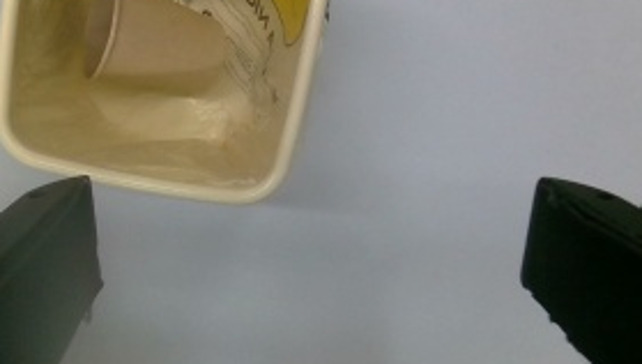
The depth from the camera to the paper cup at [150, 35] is 0.334 m.
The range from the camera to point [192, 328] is 0.425 m.
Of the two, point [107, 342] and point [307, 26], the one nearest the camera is point [307, 26].
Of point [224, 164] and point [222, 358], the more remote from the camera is point [222, 358].
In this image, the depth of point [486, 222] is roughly 0.450 m.
